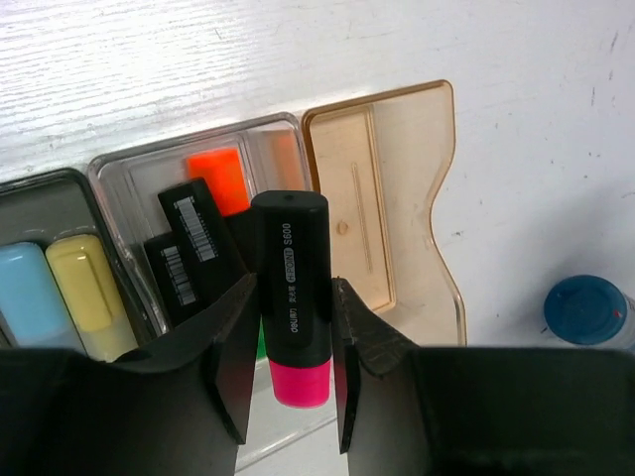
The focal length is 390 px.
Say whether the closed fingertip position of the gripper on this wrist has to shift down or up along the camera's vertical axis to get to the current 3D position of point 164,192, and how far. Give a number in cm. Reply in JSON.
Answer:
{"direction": "up", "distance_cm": 4.0}

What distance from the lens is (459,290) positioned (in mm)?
319

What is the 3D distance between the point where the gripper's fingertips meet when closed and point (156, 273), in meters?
0.088

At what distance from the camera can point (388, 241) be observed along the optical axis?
0.901 feet

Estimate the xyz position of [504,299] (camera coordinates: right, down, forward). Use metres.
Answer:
(0.173, 0.052, 0.345)

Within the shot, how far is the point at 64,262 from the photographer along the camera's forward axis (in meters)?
0.177

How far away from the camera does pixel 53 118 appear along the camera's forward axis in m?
0.177

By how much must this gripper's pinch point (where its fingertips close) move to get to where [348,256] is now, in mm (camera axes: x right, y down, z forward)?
(31, -7, 114)

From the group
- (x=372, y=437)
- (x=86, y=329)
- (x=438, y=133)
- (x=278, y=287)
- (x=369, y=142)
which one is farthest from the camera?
(x=438, y=133)

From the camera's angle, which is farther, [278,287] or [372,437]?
[278,287]

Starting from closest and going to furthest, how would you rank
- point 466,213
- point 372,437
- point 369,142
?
point 372,437
point 369,142
point 466,213

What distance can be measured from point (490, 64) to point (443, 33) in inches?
1.88

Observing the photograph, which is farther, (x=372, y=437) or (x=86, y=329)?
(x=86, y=329)

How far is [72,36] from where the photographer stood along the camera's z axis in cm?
17.2

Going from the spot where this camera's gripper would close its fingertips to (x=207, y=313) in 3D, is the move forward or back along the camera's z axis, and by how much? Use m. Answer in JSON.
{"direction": "back", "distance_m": 0.046}

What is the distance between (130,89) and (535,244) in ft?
1.099

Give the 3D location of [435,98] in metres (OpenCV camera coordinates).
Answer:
(0.084, -0.096, 0.259)

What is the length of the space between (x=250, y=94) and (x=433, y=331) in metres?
0.230

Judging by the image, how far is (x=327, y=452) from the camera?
1.004 feet

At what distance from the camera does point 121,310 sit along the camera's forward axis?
197 mm

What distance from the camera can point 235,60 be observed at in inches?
7.96

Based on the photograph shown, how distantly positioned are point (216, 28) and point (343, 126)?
0.289ft

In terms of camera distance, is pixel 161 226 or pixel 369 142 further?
pixel 369 142

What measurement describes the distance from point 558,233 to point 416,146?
18.7 centimetres

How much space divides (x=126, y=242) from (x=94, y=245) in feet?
0.062

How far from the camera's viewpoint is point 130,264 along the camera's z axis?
0.672 ft

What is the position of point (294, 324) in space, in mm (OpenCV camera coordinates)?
(-6, 30, 141)
